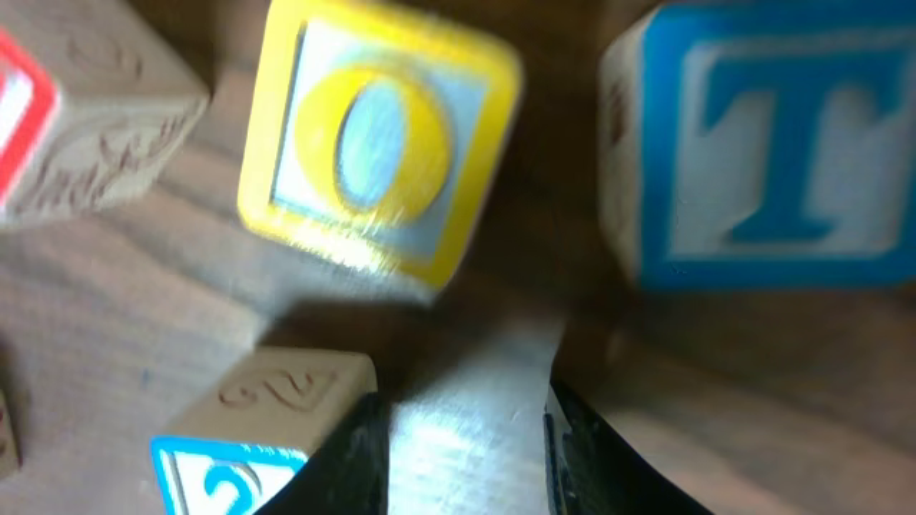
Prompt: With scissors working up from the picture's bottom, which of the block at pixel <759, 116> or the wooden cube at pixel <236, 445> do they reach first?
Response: The wooden cube.

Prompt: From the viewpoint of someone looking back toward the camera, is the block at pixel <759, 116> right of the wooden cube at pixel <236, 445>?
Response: No.

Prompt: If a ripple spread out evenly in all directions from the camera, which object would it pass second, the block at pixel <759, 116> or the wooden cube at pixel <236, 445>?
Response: The wooden cube.

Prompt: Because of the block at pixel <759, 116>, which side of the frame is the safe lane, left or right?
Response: Left.

